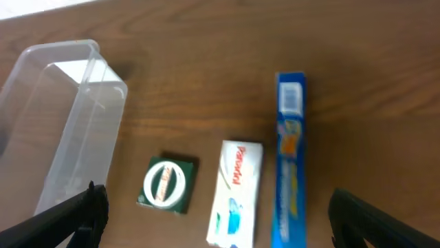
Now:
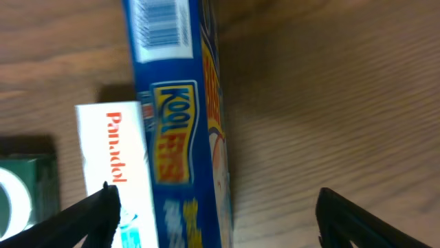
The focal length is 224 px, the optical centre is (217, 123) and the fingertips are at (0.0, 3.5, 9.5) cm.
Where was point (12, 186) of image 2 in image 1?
[180, 174]
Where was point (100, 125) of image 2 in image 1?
[232, 151]
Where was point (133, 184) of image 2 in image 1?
[244, 186]
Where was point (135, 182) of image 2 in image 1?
[245, 186]
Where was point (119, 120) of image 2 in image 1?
[243, 151]
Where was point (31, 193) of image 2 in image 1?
[187, 181]
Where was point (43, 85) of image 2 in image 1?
[203, 131]
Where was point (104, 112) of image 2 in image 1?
[236, 145]
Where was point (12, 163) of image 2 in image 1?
[183, 163]
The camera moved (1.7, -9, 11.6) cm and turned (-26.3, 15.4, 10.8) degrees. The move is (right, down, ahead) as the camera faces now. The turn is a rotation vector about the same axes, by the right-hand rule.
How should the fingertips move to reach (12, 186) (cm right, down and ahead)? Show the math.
Same point in image 1: (180, 174)
Lens distortion: small
Corrected for the turn = (180, 174) rotated by (26.3, -15.4, -10.8) degrees = (114, 82)
Parallax in y = 82 - 186 = -104 px
Pixels from centre = 82 - 123 = -41 px
Depth = (focal length · move down - pixels from centre · move ahead) / parallax = (224 · (-9) - (-41) · 11.6) / (-104) = (-2016 - (-475.6)) / (-104) = -1540.4 / (-104) = 14.8 cm
Right of the camera ≈ -13.7 cm
Down from the camera ≈ 4.2 cm
From the fingertips = (right, down, depth) - fingertips = (-13.7, 4.2, 14.8) - (0.0, 3.5, 9.5) = (-13.7, 0.7, 5.3) cm
Between the fingers? no
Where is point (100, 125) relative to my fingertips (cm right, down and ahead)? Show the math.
Same point in image 1: (232, 151)
Lens distortion: small
Corrected for the turn = (232, 151) rotated by (26.3, -15.4, -10.8) degrees = (165, 47)
Parallax in y = 47 - 125 = -78 px
Pixels from centre = 47 - 123 = -76 px
Depth = (focal length · move down - pixels from centre · move ahead) / parallax = (224 · (-9) - (-76) · 11.6) / (-78) = (-2016 - (-881.6)) / (-78) = -1134.4 / (-78) = 14.5 cm
Right of the camera ≈ -7.7 cm
Down from the camera ≈ 0.1 cm
From the fingertips = (right, down, depth) - fingertips = (-7.7, 0.1, 14.5) - (0.0, 3.5, 9.5) = (-7.7, -3.4, 5.0) cm
Between the fingers? no
